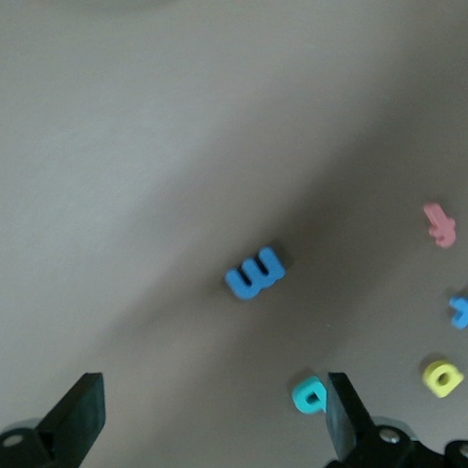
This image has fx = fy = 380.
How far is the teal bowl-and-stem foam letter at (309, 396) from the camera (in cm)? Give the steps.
Physical size ≈ 2.6 cm
Edge pixels: (306, 379), (312, 413)
Apparent size = √((312 − 306)² + (413 − 379)²) = 35 px
Depth = focal length × physical size / apparent size = 380 × 2.6 / 35 = 28.2 cm
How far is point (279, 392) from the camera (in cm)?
28.1
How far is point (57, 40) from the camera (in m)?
0.225
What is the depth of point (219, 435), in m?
0.281
